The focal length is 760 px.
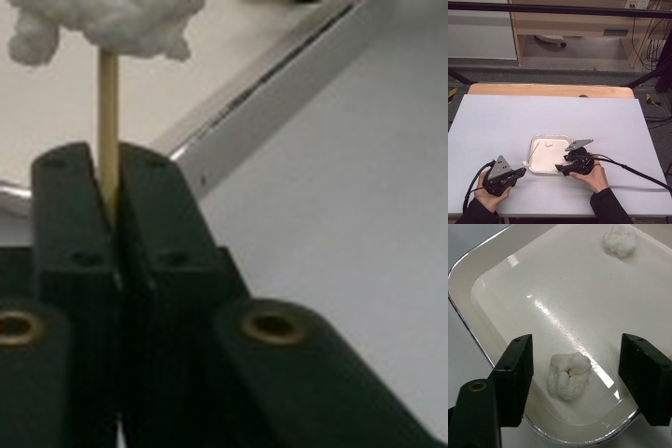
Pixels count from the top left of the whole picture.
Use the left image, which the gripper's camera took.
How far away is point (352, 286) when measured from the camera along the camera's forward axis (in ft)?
0.561

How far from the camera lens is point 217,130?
16.4cm

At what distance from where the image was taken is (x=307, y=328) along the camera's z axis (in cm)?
7.2

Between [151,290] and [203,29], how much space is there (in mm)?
140

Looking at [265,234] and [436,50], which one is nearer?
[265,234]

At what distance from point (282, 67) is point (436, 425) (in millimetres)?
77

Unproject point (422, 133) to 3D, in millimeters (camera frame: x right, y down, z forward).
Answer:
(46, -23, 202)

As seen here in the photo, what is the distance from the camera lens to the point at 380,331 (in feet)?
0.546

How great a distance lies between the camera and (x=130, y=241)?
0.085 metres

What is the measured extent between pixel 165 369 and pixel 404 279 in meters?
0.109

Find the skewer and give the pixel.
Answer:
(109, 98)

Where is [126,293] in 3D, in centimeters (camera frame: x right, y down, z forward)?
(-1.1, 0.8, 8.4)

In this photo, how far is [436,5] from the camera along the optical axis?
234 mm

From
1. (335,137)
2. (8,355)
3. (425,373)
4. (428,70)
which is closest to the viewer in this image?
(8,355)

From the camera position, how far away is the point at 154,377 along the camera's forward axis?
7.6 centimetres

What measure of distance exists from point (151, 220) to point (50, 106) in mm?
102

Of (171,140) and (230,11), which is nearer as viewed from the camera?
(171,140)

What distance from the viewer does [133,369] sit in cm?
8.0
